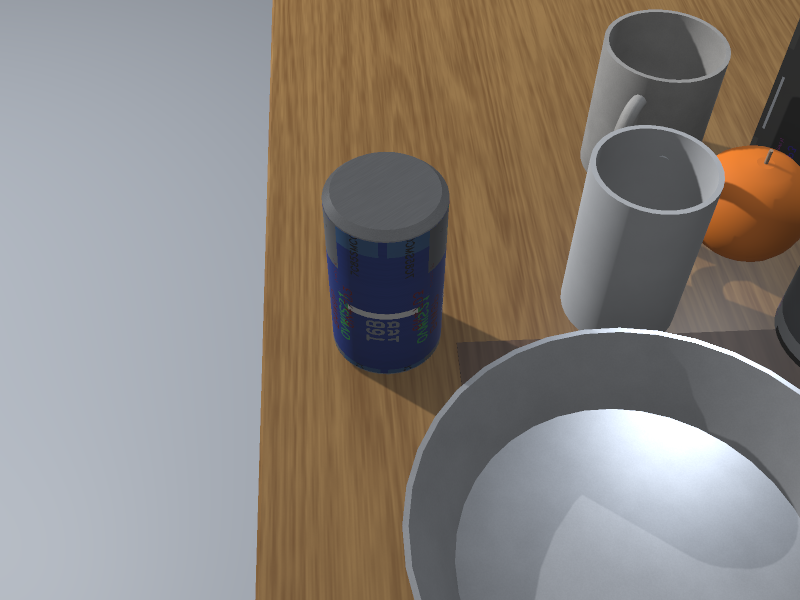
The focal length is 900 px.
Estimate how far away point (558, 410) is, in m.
0.508
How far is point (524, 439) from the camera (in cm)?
50.0
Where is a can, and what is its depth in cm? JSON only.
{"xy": [386, 259], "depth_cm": 45.1}
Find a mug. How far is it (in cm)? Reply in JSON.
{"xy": [658, 56], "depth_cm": 63.1}
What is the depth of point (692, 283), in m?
0.581
